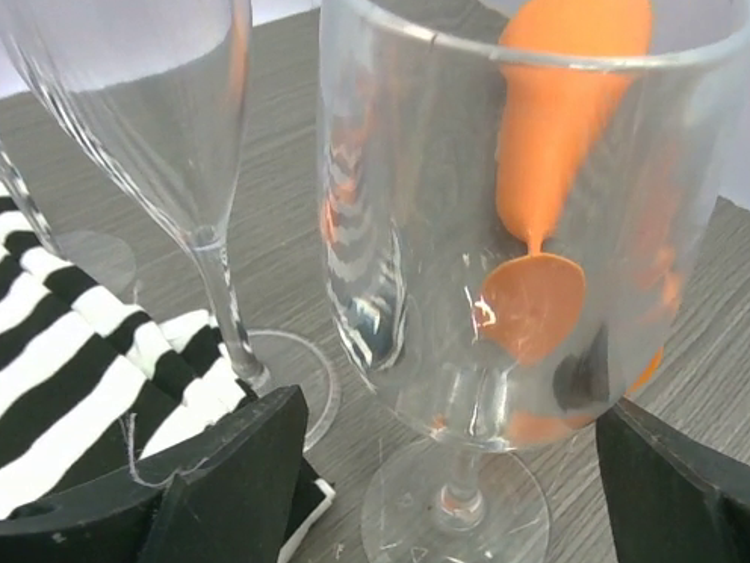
Moving sideways, through which edge could the stem located at (210, 259) leave the frame only after the longer trip: left or right?
Right.
Which side of the stem located at (210, 259) do I put my fingers on to slide it farther from the gripper, right or left, in the camera view?
Right.
